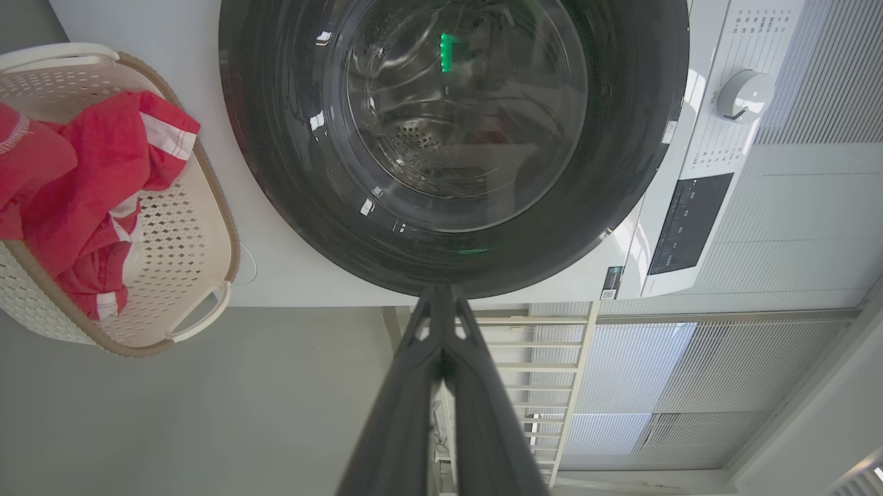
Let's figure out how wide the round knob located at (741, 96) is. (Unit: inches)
Approximately 2.1 inches.
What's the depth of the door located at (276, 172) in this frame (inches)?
Looks like 15.7 inches.
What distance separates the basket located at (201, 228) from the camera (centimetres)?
Looks like 47.7 centimetres.
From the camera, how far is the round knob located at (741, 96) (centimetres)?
Roughly 36.4 centimetres from the viewpoint.
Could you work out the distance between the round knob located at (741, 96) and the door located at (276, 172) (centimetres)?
Around 54.8 centimetres.
